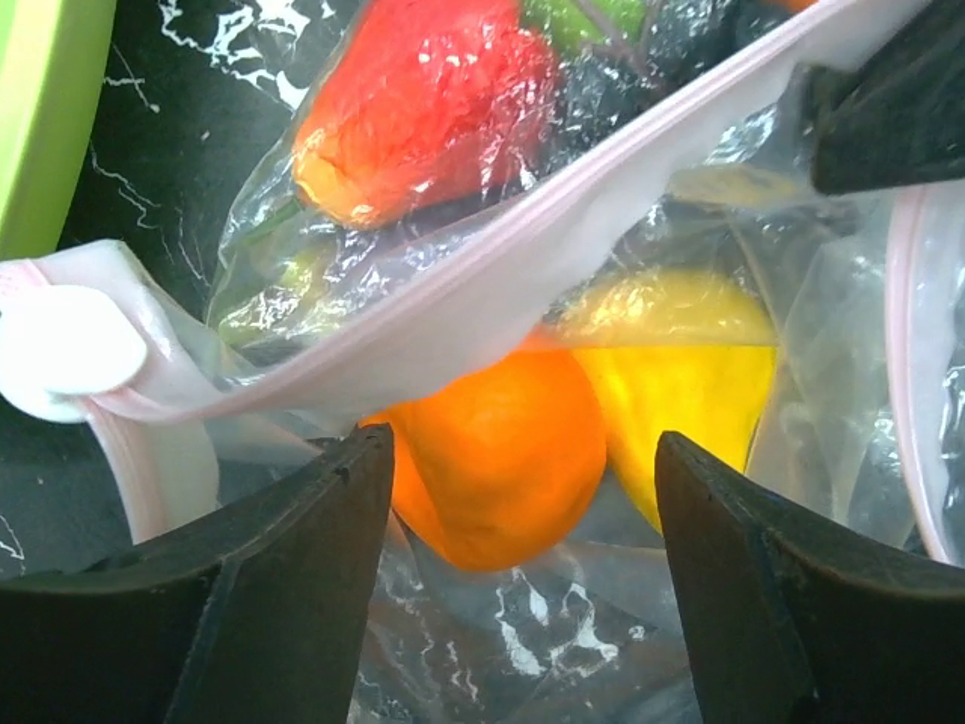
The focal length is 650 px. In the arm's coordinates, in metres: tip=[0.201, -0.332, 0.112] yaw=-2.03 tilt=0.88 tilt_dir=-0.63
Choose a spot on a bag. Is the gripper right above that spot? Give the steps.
Bag: at (540, 641)
Spot straight below the gripper: (511, 439)
Error right in the image ≈ 0.027 m
Error up in the image ≈ -0.091 m
Image right, in the arm's axes = (cos(yaw), sin(yaw)) = (cos(-2.03), sin(-2.03)) = (-0.443, -0.896)
Image up, in the arm's axes = (-sin(yaw), cos(yaw)) = (0.896, -0.443)
Move = error right · image right + error up · image up = 0.027 · (-0.443, -0.896) + (-0.091) · (0.896, -0.443) = (-0.093, 0.016) m
Target = tip + move = (0.201, -0.332) + (-0.093, 0.016) = (0.108, -0.316) m
Length of the move = √((-0.093)² + 0.016²) = 0.094 m
Lined up (within 0.02 m)? 0.094 ≥ 0.02, so no
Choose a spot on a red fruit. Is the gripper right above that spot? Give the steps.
Red fruit: at (421, 131)
Spot straight below the gripper: (511, 439)
Error right in the image ≈ -0.022 m
Error up in the image ≈ 0.077 m
Image right, in the arm's axes = (cos(yaw), sin(yaw)) = (cos(-2.03), sin(-2.03)) = (-0.443, -0.896)
Image up, in the arm's axes = (-sin(yaw), cos(yaw)) = (0.896, -0.443)
Move = error right · image right + error up · image up = -0.022 · (-0.443, -0.896) + 0.077 · (0.896, -0.443) = (0.079, -0.014) m
Target = tip + move = (0.201, -0.332) + (0.079, -0.014) = (0.280, -0.346) m
Length of the move = √(0.079² + (-0.014)²) = 0.080 m
Lined up (within 0.02 m)? 0.080 ≥ 0.02, so no
